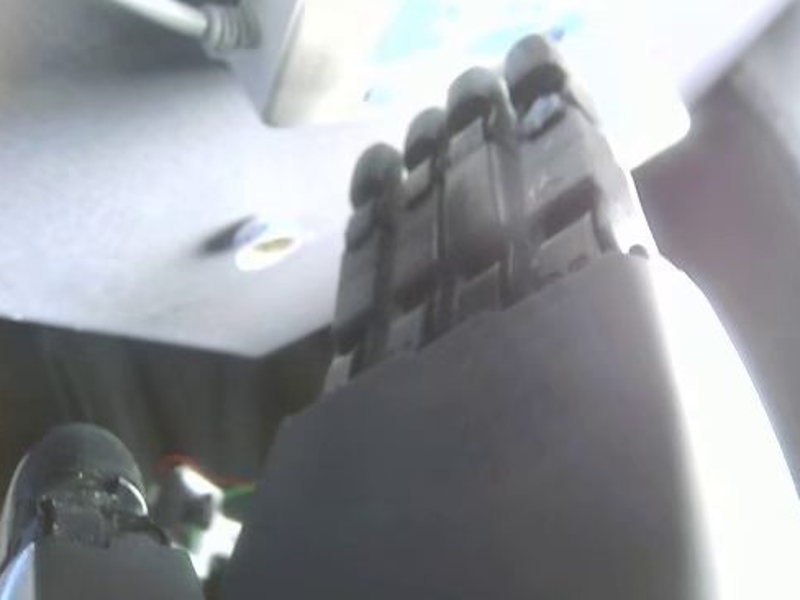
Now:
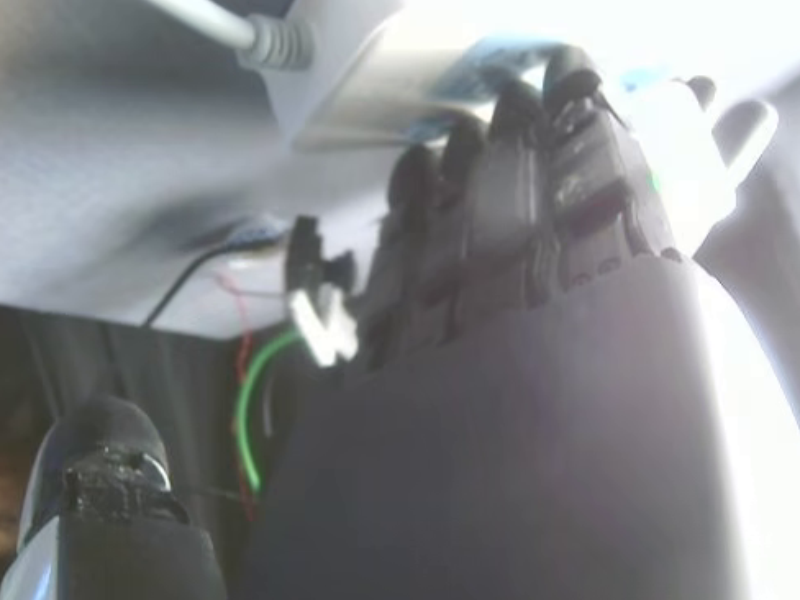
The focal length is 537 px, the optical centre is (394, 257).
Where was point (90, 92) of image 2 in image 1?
[84, 97]
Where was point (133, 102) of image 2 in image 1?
[122, 103]
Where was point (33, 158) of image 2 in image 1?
[45, 165]
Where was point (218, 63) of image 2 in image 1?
[189, 58]
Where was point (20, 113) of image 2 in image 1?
[28, 122]
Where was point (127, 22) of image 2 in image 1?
[103, 27]
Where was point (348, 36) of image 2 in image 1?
[283, 8]
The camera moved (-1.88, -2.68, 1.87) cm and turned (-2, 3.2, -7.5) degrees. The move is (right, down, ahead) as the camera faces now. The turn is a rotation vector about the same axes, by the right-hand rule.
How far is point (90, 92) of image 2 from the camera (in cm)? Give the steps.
Match in image 1: (84, 97)
Lens distortion: small
Without the rotation = (84, 97) rotated by (2, -3.2, 7.5) degrees = (65, 27)
Parallax in y = 27 - 92 = -65 px
Pixels from centre = 27 - 257 = -230 px
Depth = (focal length * move down - pixels from centre * move ahead) / parallax = (537 * (-2.68) - (-230) * 1.87) / (-65) = (-1439.16 - (-430.1)) / (-65) = -1009.06 / (-65) = 15.5 cm
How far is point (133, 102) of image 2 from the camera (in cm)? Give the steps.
Match in image 1: (122, 103)
Lens distortion: small
Without the rotation = (122, 103) rotated by (2, -3.2, 7.5) degrees = (105, 40)
Parallax in y = 40 - 102 = -62 px
Pixels from centre = 40 - 257 = -217 px
Depth = (focal length * move down - pixels from centre * move ahead) / parallax = (537 * (-2.68) - (-217) * 1.87) / (-62) = (-1439.16 - (-405.79)) / (-62) = -1033.37 / (-62) = 16.7 cm
